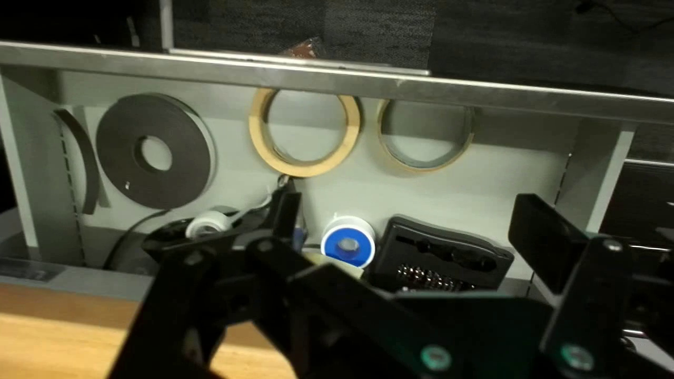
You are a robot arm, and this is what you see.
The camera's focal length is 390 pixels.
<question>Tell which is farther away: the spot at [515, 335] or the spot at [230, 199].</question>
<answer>The spot at [230, 199].</answer>
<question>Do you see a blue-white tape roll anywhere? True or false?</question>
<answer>True.</answer>
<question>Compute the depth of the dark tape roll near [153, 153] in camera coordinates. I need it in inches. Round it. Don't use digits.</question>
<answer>Sixteen inches.</answer>
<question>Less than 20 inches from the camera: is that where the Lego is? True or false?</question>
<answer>Lego not visible.</answer>
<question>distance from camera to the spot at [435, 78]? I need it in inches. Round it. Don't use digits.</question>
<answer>Twelve inches.</answer>
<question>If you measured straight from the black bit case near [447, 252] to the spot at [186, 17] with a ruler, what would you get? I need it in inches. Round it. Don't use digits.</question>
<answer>Forty-four inches.</answer>
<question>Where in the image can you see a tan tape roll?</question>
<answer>[305, 158]</answer>
